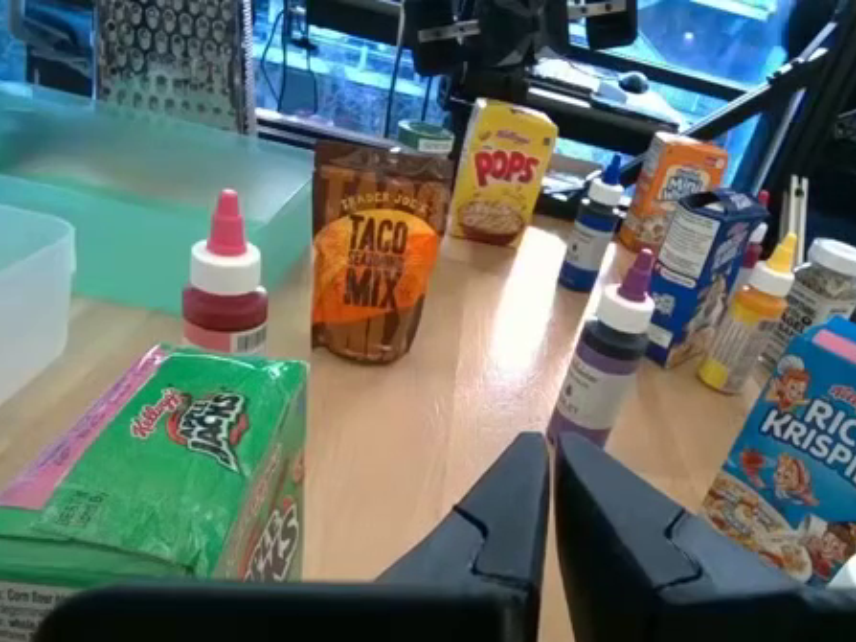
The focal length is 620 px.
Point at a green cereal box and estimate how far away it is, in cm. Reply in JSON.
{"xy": [161, 495], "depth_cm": 11.0}
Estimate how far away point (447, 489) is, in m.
0.306
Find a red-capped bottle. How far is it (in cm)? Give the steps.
Position in the image: (225, 305)
Opposite edges: (190, 272), (259, 272)
Size in the image = 259 - 190 = 69 px
Physical size: about 2.7 cm
Depth = focal length * physical size / size in the image = 620 * 2.7 / 69 = 24.3 cm
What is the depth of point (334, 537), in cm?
26.6
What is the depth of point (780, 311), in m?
0.426
